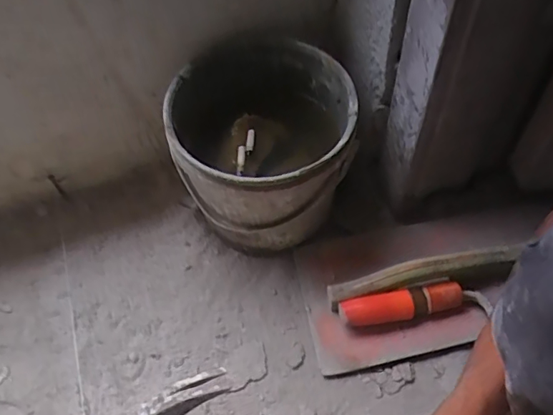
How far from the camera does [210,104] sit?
22.75 inches

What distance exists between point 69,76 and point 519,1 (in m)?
0.46

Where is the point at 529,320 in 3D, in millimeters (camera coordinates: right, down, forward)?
(116, 52, 228)

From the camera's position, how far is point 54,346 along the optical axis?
1.900ft

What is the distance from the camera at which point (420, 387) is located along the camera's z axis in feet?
1.75

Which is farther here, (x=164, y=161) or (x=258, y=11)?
(x=164, y=161)

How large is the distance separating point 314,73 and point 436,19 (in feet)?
0.58

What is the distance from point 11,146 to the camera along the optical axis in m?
0.61

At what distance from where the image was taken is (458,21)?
41.5 centimetres

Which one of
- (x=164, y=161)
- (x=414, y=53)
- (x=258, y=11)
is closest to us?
(x=414, y=53)

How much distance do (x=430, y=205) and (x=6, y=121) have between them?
1.714ft

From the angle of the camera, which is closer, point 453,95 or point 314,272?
point 453,95

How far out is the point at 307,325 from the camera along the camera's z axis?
570 millimetres

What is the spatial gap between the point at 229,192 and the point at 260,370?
206 mm

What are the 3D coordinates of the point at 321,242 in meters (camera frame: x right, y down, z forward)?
(0.057, 0.045, 0.631)

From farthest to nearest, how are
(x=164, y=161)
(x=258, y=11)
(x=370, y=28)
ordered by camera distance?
(x=164, y=161)
(x=258, y=11)
(x=370, y=28)

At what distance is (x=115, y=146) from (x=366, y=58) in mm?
340

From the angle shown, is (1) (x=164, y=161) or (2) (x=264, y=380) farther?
(1) (x=164, y=161)

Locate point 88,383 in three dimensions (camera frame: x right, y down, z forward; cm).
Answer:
(-21.0, 19.6, 55.6)

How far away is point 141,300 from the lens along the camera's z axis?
60.2 cm

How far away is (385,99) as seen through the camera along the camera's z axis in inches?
22.34

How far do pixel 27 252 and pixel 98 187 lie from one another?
0.410 ft

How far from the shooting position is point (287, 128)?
1.972ft
